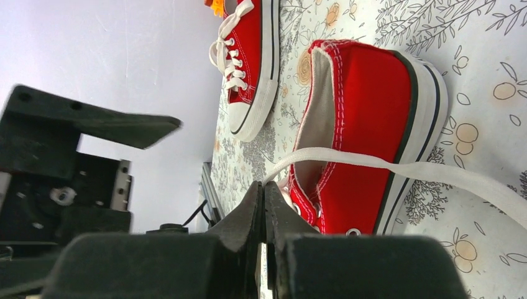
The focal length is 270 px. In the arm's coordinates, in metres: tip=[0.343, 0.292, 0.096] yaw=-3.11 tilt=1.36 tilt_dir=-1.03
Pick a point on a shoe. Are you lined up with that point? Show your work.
Shoe: at (244, 53)
Spot straight below the gripper: (316, 185)
Offset right in the picture ≈ -0.170 m
Offset up in the picture ≈ 0.172 m
Picture right, in the arm's axes = (cos(yaw), sin(yaw)) = (cos(-3.11), sin(-3.11)) = (-1.000, -0.032)
Picture up, in the arm's axes = (-sin(yaw), cos(yaw)) = (0.032, -1.000)
Move = offset right × picture right + offset up × picture up = -0.170 × (-1.000, -0.032) + 0.172 × (0.032, -1.000) = (0.176, -0.167) m
Goal = tip + move = (0.343, 0.292) + (0.176, -0.167) = (0.519, 0.125) m
Distance to move = √(0.176² + (-0.167)²) = 0.243 m
Lined up (within 0.02 m)? 0.243 ≥ 0.02, so no
